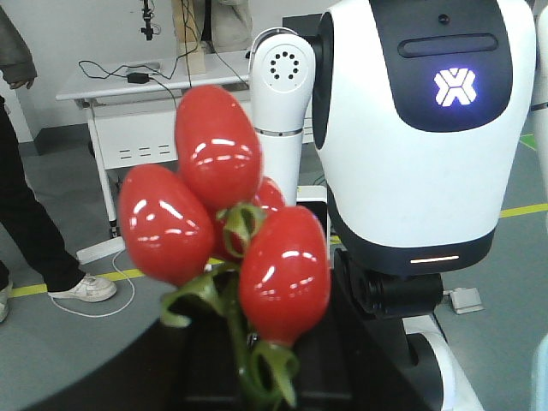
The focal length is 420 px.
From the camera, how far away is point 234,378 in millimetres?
84

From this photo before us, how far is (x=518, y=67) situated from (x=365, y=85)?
0.208 m

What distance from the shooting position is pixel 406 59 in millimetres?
564

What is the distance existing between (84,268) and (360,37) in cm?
189.0

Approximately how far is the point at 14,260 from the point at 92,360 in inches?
34.67

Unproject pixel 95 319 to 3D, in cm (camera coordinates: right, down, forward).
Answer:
(-69.8, 55.3, 177.1)

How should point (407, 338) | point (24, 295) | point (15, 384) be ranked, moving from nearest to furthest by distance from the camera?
1. point (407, 338)
2. point (15, 384)
3. point (24, 295)

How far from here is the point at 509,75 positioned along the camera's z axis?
0.570 metres

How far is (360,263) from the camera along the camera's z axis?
0.717 meters

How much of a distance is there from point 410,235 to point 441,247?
0.057 metres

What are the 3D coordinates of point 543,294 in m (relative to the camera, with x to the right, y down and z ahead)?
(1.130, 0.433, 1.719)

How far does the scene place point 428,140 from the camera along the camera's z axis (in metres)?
0.580

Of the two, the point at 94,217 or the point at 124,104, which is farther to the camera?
the point at 94,217

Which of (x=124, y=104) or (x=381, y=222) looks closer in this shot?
(x=381, y=222)

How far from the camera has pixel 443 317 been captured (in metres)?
1.672

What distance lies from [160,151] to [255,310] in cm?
218.4

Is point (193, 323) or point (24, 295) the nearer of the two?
point (193, 323)

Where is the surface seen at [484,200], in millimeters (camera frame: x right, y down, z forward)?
(331, 21, 640)

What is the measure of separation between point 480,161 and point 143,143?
1.817 meters

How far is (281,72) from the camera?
0.619 metres

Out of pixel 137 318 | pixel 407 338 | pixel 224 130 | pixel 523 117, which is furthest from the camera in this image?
pixel 137 318

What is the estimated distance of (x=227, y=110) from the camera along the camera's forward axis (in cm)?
9.7

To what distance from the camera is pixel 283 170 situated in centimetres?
70.6
